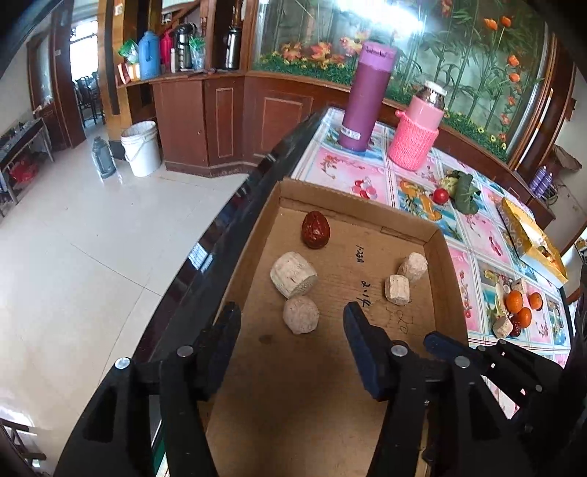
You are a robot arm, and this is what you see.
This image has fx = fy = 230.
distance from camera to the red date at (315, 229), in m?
I'd say 0.218 m.
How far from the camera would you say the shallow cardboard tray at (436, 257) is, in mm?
The shallow cardboard tray at (436, 257) sits about 229 mm away.
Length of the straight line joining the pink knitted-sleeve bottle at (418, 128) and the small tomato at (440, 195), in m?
Estimated: 0.128 m.
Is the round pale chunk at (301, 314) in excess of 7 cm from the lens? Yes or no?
Yes
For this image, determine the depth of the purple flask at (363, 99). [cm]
The depth is 32.3 cm.
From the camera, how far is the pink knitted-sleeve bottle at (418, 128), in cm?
Depth: 31.9 cm.
